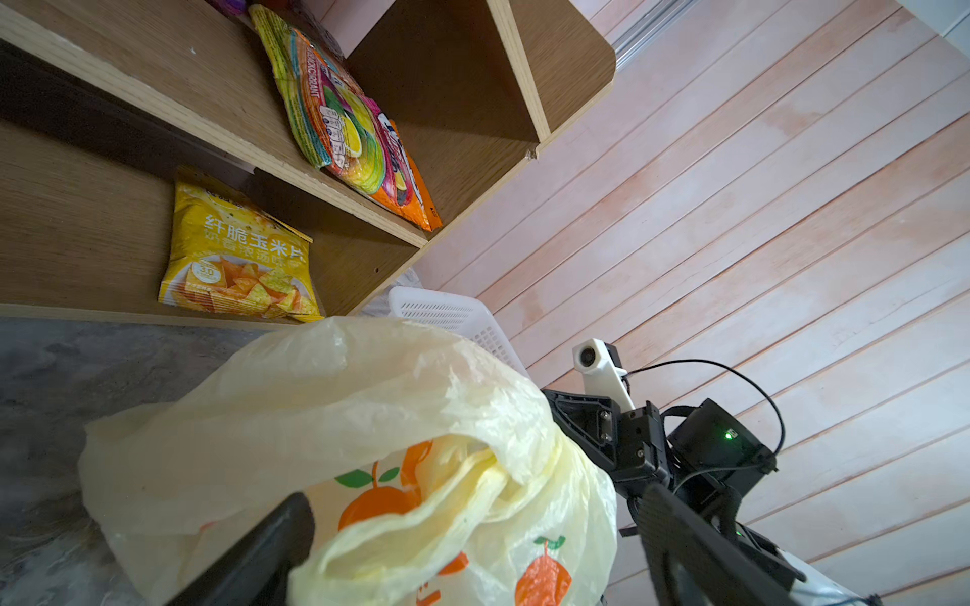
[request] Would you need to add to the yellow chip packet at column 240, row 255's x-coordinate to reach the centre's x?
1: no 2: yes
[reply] 2
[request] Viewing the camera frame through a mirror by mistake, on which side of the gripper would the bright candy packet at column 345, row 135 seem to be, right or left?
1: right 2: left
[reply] 1
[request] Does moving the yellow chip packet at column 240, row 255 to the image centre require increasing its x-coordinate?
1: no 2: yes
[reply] 2
